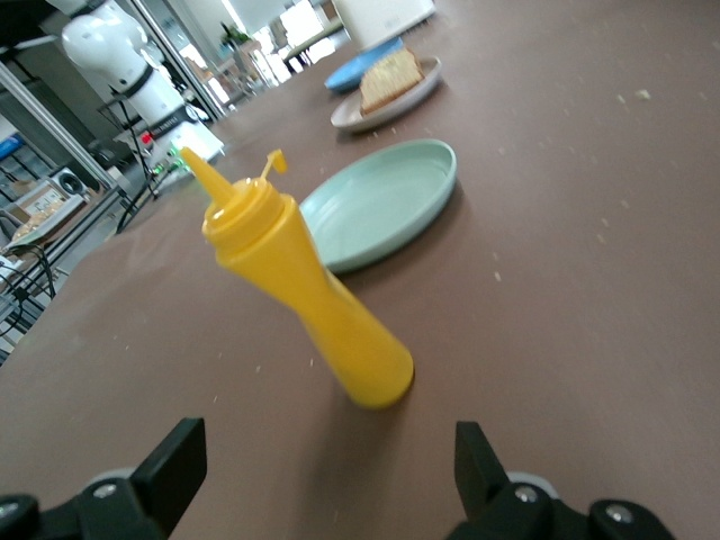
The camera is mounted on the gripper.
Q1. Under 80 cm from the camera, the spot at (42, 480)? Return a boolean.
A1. True

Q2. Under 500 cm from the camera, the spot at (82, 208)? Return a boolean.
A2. True

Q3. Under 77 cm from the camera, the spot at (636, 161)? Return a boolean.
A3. True

